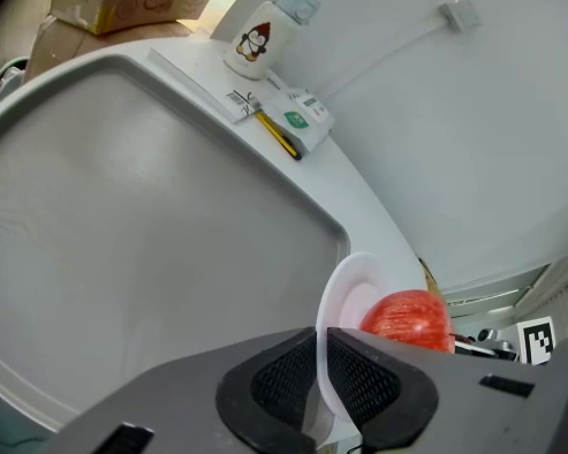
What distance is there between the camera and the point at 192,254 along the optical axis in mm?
130

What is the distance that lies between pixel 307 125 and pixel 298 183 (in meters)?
0.10

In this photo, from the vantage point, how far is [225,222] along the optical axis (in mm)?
156

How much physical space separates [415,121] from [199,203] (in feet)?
2.00

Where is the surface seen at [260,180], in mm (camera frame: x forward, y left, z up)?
(198, 27, 53)

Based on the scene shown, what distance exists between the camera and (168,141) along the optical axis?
5.80 inches

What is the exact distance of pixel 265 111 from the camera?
0.25 metres

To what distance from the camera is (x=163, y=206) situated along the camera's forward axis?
0.421 feet

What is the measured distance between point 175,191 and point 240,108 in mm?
171

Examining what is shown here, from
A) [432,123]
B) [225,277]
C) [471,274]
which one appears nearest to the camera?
[225,277]

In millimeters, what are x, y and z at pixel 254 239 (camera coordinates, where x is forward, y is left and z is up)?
(167, 29, -11)

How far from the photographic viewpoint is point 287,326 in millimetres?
150

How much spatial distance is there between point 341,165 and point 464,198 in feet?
2.05

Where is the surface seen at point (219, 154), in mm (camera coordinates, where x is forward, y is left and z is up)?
(176, 68, 74)

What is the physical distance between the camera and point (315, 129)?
0.889ft

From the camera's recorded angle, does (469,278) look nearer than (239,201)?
No

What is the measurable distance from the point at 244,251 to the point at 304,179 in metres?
0.17

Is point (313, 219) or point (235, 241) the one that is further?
point (313, 219)

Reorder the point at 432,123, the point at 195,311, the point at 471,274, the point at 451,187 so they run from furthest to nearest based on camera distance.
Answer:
1. the point at 471,274
2. the point at 451,187
3. the point at 432,123
4. the point at 195,311

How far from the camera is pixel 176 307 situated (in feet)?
0.35

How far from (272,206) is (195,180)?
8.2cm

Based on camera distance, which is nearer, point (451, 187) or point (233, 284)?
point (233, 284)

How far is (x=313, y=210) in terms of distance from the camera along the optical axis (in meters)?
0.22
